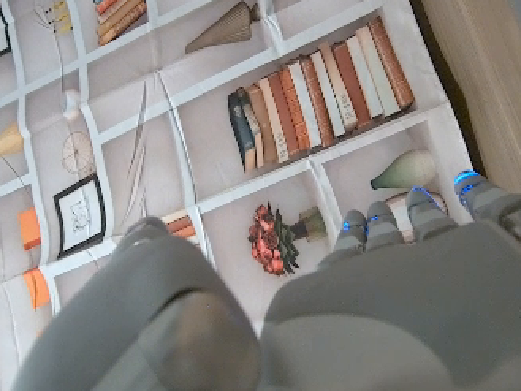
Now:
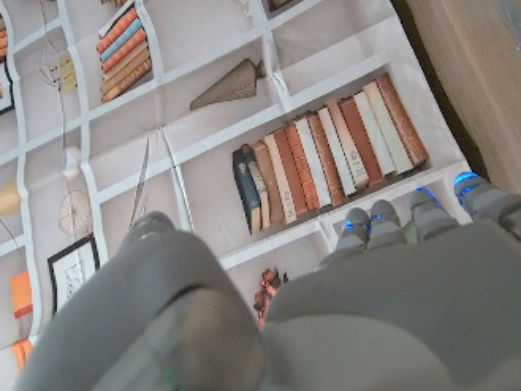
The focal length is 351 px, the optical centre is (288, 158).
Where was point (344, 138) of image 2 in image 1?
[336, 82]
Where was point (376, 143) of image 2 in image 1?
[366, 87]
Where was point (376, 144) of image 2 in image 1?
[366, 88]
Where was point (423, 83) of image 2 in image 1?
[414, 26]
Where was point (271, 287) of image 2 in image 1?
[264, 222]
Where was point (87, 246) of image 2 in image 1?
[91, 184]
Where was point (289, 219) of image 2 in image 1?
[281, 159]
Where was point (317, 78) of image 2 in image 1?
[311, 22]
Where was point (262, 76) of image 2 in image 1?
[256, 19]
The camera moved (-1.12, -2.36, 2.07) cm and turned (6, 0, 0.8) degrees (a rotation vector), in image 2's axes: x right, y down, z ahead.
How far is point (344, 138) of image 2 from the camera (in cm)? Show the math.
Same point in image 1: (336, 82)
Lens distortion: small, but non-square pixels can throw off triangulation
Depth ≈ 49.4 cm
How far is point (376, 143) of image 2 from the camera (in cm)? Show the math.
Same point in image 1: (366, 87)
Lens distortion: small, but non-square pixels can throw off triangulation
Depth ≈ 47.8 cm
